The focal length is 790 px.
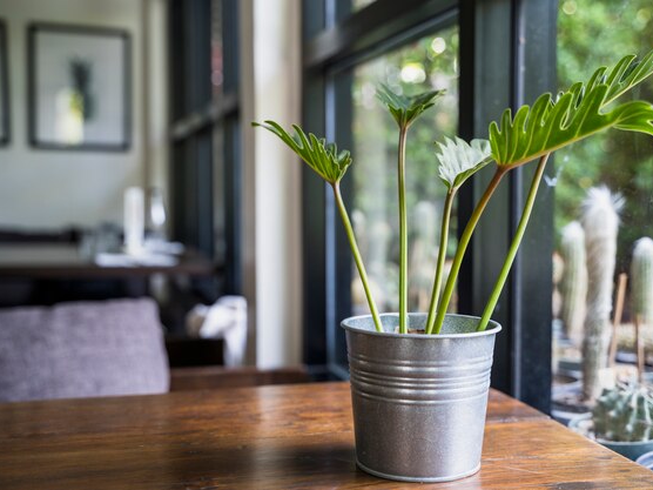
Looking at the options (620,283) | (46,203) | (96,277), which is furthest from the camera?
(46,203)

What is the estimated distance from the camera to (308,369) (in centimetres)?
248

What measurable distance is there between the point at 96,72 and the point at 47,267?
3723 millimetres

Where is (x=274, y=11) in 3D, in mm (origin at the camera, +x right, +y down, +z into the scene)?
(-168, -750, 2533)

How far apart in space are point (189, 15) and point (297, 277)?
3.37m

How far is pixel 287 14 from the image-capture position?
2.55m

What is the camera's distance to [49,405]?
3.80 feet

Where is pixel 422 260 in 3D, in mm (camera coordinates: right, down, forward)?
(238, 38, 1960)

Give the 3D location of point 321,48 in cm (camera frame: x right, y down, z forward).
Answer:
(-2, -58, 232)

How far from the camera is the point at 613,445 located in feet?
3.94

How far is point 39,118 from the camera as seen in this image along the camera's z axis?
6413mm

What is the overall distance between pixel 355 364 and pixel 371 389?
0.04 metres

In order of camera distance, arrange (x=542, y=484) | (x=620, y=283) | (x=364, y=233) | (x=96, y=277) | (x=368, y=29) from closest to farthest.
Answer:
(x=542, y=484)
(x=620, y=283)
(x=368, y=29)
(x=364, y=233)
(x=96, y=277)

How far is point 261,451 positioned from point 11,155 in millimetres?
6060

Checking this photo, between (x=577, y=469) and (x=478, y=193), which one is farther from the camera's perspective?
(x=478, y=193)

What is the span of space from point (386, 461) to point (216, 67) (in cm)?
374

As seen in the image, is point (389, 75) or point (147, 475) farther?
point (389, 75)

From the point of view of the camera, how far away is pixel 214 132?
4227mm

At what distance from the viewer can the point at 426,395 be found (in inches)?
32.2

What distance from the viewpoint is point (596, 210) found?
1.27 metres

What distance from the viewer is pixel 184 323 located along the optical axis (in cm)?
430

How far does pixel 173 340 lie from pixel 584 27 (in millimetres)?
1511
